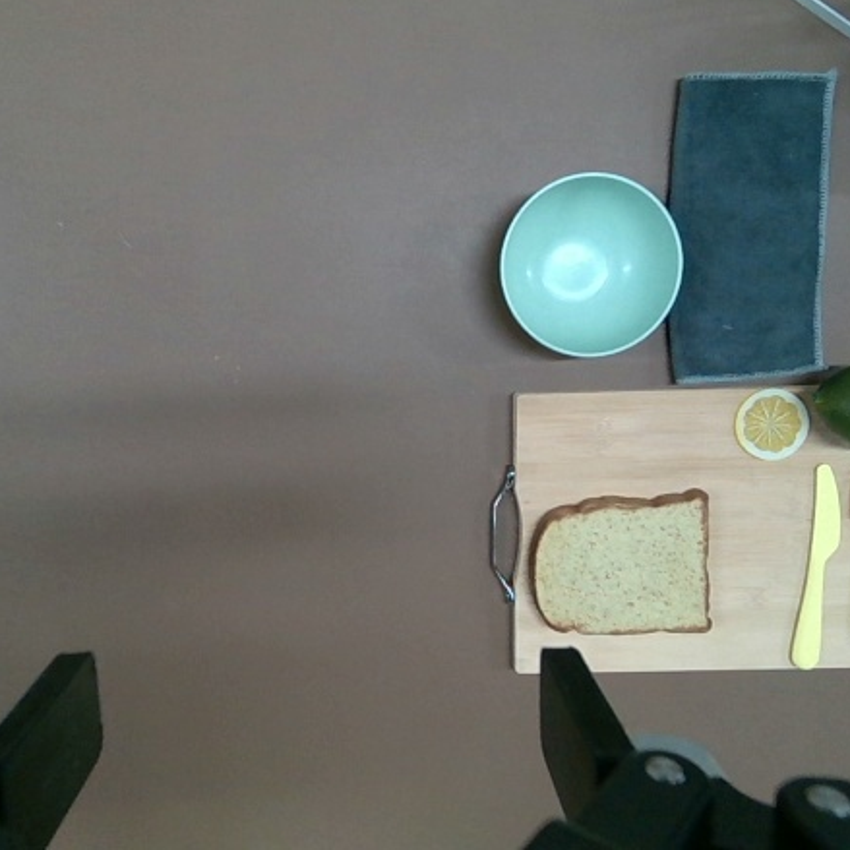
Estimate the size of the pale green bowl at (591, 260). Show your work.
Physical size ~ 13.4 cm
Edge pixels: (592, 173), (592, 355)
Size in pixels = 355 - 173 = 182 px
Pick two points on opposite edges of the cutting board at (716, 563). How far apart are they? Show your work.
Physical size ~ 23.6 cm
Edge pixels: (716, 388), (716, 668)
Size in pixels = 668 - 388 = 280 px
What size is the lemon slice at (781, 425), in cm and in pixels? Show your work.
Physical size ~ 5.7 cm
Edge pixels: (736, 425), (808, 425)
Size in pixels = 808 - 736 = 72 px
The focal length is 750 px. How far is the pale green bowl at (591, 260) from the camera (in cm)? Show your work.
Depth = focal length * physical size / size in pixels = 750 * 13.4 / 182 = 55.2 cm
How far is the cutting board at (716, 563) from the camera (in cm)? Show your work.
Depth = focal length * physical size / size in pixels = 750 * 23.6 / 280 = 63.2 cm
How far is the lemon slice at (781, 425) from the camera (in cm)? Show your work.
Depth = focal length * physical size / size in pixels = 750 * 5.7 / 72 = 59.4 cm
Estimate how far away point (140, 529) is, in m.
0.624
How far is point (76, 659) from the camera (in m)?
0.142
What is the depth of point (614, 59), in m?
0.571
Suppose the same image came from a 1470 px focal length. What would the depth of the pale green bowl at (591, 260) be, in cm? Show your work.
Depth = focal length * physical size / size in pixels = 1470 * 13.4 / 182 = 108.2 cm
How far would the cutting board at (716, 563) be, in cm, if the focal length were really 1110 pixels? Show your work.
Depth = focal length * physical size / size in pixels = 1110 * 23.6 / 280 = 93.6 cm
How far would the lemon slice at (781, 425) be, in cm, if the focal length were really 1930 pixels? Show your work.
Depth = focal length * physical size / size in pixels = 1930 * 5.7 / 72 = 152.8 cm
